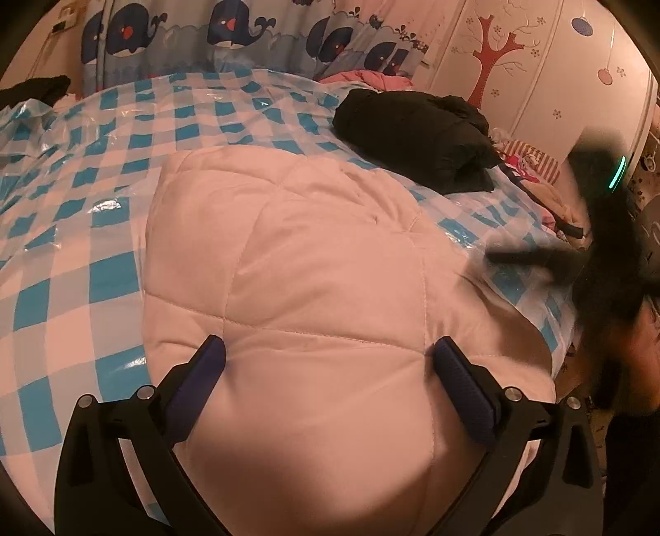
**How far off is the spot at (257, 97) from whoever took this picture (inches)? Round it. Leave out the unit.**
24

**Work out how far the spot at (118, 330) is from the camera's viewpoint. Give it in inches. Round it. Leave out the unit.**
6

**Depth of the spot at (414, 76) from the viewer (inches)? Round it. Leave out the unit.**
46

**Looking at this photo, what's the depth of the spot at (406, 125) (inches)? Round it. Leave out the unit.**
19

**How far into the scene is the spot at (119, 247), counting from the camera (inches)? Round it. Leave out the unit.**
8

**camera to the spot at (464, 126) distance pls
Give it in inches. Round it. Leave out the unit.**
18

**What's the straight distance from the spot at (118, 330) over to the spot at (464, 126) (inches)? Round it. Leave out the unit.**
27

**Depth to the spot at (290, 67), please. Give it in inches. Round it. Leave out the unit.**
33

